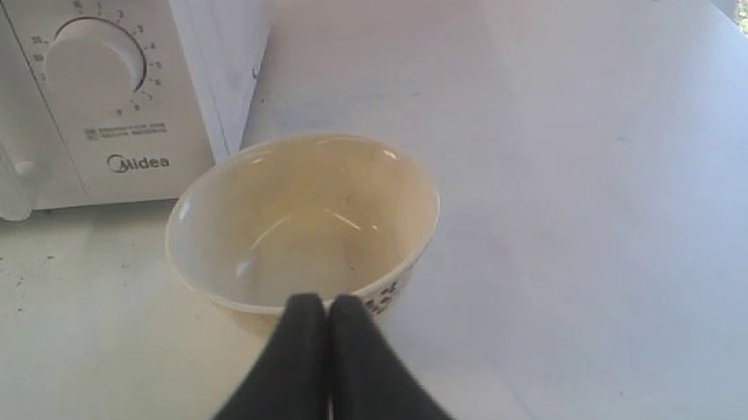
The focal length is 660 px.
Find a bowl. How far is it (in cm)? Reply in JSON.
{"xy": [304, 222], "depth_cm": 38.0}
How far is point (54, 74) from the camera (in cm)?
33.2
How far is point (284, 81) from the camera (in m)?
0.562
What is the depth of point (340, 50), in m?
0.595
